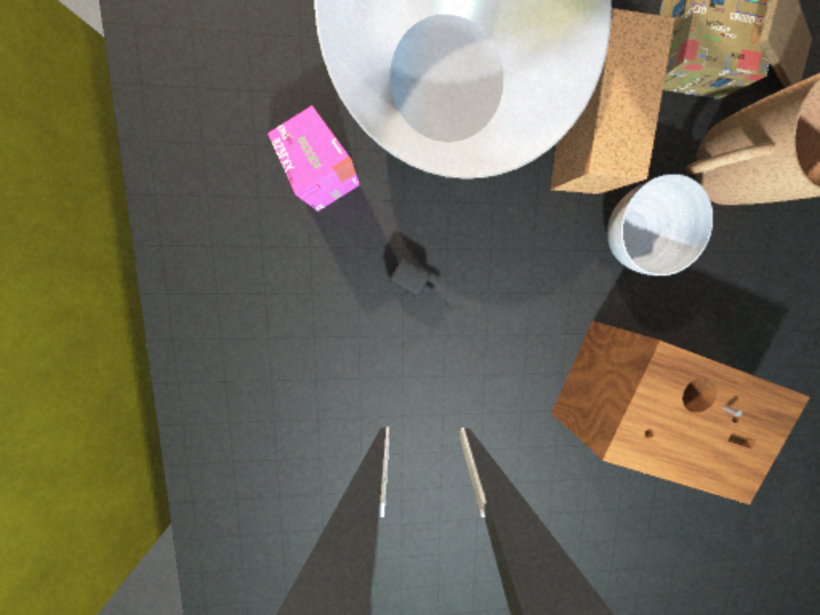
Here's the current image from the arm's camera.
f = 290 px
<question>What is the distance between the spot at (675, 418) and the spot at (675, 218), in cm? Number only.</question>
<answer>18.9</answer>
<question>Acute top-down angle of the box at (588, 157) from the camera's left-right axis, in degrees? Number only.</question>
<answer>87</answer>
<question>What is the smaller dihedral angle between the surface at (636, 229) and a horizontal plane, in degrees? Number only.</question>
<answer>0</answer>
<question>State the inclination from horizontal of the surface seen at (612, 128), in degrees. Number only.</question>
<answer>0</answer>
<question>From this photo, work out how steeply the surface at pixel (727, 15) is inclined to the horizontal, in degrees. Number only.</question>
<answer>0</answer>
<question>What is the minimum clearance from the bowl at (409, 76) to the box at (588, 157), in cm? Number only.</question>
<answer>1.7</answer>
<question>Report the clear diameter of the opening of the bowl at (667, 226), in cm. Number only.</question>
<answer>8.5</answer>
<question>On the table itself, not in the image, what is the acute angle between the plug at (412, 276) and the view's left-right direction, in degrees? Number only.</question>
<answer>30</answer>
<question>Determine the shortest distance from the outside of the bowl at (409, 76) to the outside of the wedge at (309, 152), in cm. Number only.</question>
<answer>2.0</answer>
